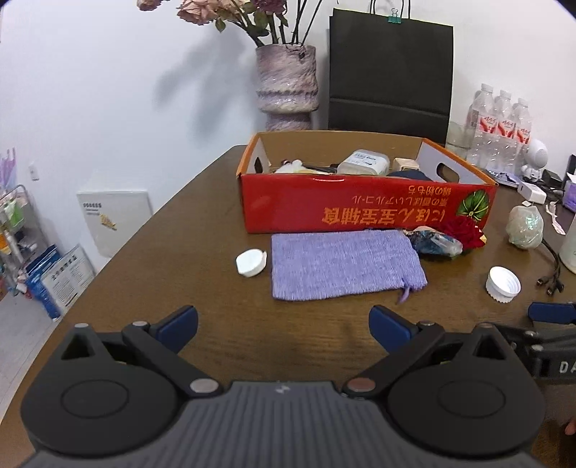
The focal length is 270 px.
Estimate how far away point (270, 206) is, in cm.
28.3
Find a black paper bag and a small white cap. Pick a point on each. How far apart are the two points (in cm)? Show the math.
Black paper bag: at (391, 72), depth ≈ 42.7 cm
Small white cap: at (251, 263), depth ≈ 24.9 cm
Difference in the image plane ≈ 42.7 cm
Depth difference = 42.7 - 24.9 = 17.8 cm
Distance = sqrt(difference in the image plane^2 + depth difference^2) = sqrt(42.7^2 + 17.8^2) = 46.3 cm
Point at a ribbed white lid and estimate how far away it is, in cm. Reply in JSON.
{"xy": [503, 284], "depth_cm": 19.9}
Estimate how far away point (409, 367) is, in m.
0.066
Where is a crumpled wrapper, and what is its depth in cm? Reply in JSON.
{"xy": [436, 245], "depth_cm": 23.7}
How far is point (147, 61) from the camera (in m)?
0.573
